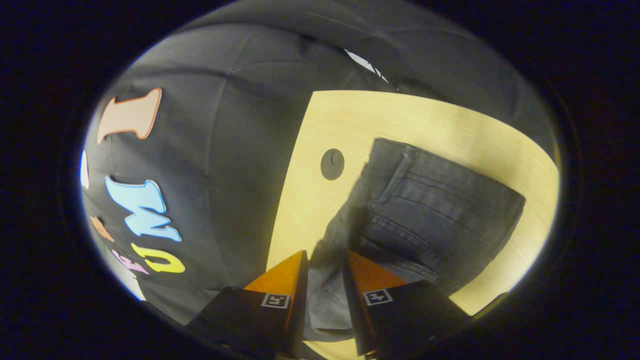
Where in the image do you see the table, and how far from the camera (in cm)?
(449, 125), 13.8 cm

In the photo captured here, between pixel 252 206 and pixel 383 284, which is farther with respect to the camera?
pixel 252 206

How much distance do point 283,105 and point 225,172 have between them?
0.986 ft

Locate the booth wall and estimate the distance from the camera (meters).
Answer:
(225,150), 0.411 meters

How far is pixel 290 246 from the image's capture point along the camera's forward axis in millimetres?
444

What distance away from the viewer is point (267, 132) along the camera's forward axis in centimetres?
46.1

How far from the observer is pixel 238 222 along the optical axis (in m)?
0.54

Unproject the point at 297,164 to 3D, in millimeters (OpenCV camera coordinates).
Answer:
(-61, -58, 414)

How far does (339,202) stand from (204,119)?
45.0 centimetres

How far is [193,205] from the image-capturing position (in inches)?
16.37

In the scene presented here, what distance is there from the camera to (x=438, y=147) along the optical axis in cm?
15.5

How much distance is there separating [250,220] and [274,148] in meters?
0.32

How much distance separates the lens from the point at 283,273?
97 millimetres

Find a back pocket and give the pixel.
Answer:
(440, 204)

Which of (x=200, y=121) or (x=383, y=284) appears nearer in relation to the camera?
(x=383, y=284)

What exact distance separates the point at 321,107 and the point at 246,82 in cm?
27.3

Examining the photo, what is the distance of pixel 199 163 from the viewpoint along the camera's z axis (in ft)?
1.25

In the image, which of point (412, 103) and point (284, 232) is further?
point (284, 232)

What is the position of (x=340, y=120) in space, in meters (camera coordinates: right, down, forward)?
(0.039, -0.141, 0.291)

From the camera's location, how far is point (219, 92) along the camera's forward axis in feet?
1.08
